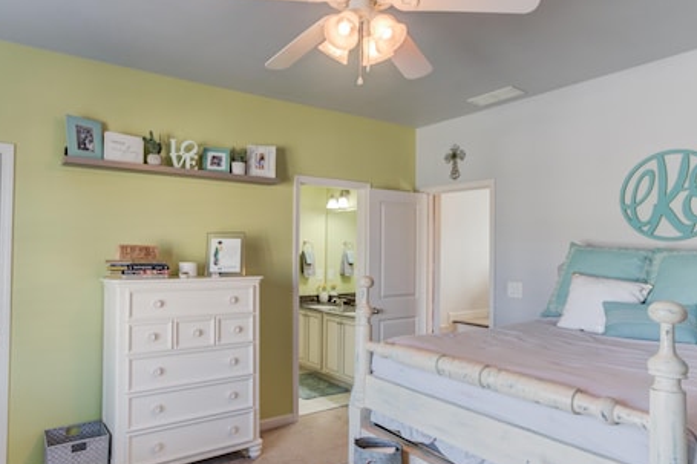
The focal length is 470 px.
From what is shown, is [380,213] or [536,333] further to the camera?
[380,213]

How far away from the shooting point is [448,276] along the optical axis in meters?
4.82

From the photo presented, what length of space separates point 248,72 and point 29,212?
1619mm

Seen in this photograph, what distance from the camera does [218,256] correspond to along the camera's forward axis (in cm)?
319

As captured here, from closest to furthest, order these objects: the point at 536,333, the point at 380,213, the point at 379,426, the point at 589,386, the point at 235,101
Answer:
the point at 589,386
the point at 379,426
the point at 536,333
the point at 235,101
the point at 380,213

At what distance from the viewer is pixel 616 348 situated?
220cm

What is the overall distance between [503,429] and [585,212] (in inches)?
89.7

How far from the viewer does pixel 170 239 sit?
3187 mm

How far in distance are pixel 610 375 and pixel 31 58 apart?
338cm

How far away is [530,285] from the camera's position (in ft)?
12.0

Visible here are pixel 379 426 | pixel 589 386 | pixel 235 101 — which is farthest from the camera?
pixel 235 101

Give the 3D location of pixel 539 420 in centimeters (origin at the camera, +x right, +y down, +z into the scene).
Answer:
(60, 59, 148)

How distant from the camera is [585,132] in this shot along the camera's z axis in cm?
338

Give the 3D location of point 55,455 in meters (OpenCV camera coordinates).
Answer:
(-1.60, 1.22, 2.44)

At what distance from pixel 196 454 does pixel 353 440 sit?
4.36 feet

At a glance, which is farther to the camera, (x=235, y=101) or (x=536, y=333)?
(x=235, y=101)

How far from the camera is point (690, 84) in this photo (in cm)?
291

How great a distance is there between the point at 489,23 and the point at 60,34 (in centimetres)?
235

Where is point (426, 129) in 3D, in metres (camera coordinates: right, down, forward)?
(0.74, -0.98, 4.57)

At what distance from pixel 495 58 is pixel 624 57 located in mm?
768

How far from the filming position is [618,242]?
3.18m

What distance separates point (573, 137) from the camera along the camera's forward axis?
3.45 meters

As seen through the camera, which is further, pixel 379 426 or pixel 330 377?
pixel 330 377
